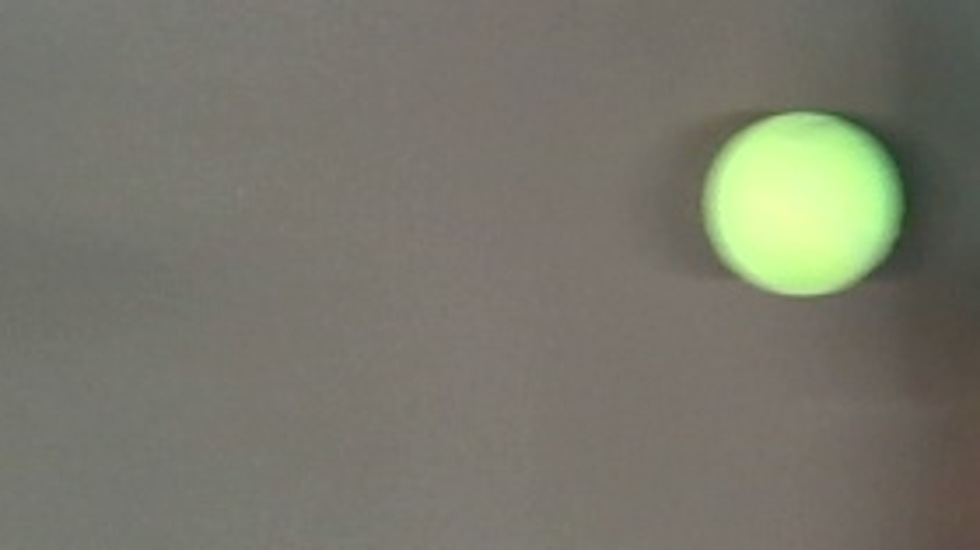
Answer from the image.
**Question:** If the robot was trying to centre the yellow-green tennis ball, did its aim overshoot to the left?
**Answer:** Yes

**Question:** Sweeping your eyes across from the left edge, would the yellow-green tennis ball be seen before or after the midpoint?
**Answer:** After

